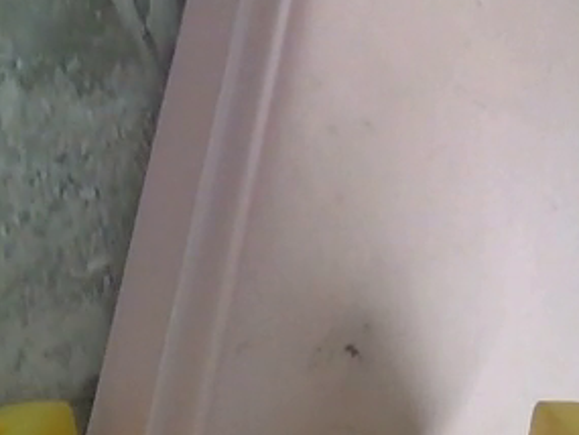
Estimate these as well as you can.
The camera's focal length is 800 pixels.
point (399, 352) vs point (519, 295) closest ... point (399, 352)
viewer distance to point (494, 15) ... 132 mm
depth to point (452, 324) ... 125 mm
point (112, 25) distance to camera ... 109 mm
